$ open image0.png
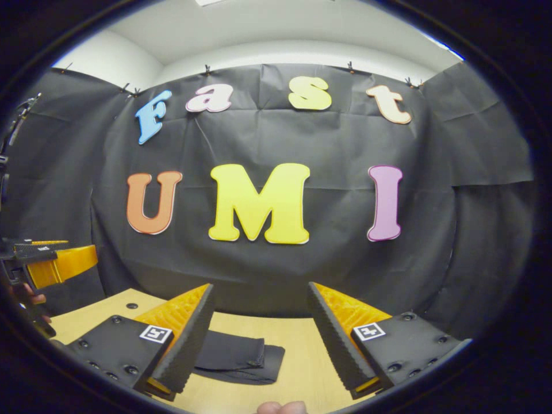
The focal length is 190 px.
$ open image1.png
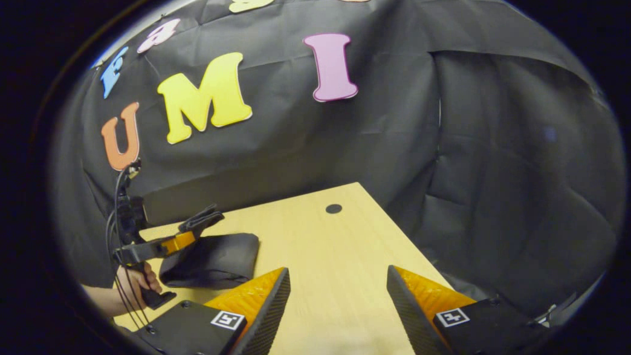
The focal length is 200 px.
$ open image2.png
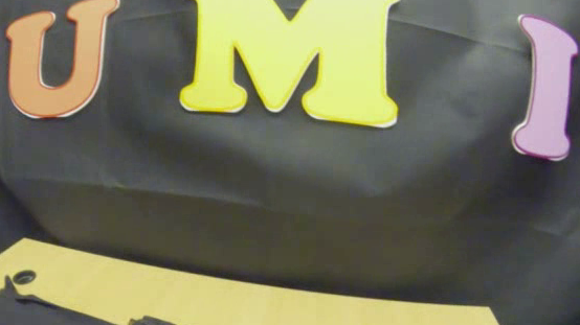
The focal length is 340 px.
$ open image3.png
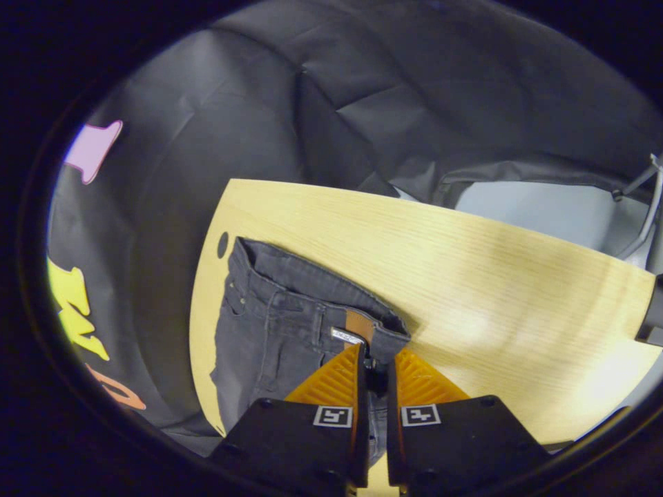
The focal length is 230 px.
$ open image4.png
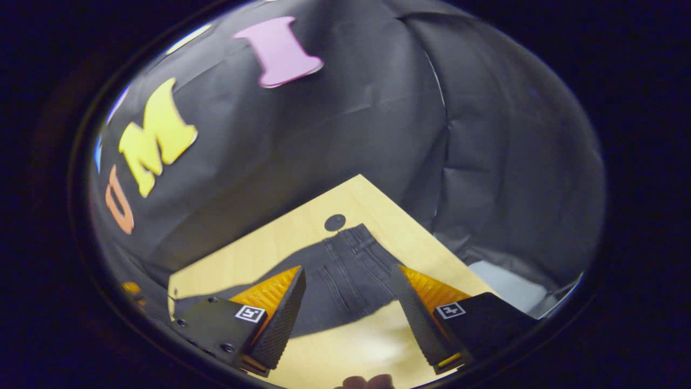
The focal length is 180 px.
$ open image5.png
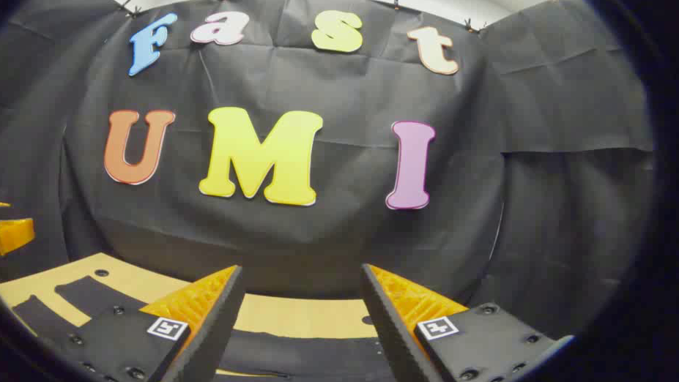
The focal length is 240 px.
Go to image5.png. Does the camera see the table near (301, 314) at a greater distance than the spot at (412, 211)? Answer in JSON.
{"answer": false}

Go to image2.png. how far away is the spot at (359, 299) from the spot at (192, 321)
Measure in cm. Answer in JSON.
{"answer_cm": 33.2}

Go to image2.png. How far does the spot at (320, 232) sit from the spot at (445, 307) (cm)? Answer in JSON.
{"answer_cm": 34.2}

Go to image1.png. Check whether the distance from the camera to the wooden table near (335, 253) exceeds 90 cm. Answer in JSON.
{"answer": false}

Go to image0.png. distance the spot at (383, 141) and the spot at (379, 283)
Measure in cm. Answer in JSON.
{"answer_cm": 64.7}

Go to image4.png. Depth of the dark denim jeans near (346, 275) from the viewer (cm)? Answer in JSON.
{"answer_cm": 26.9}

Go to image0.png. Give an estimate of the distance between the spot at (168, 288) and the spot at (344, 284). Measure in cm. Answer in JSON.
{"answer_cm": 67.7}

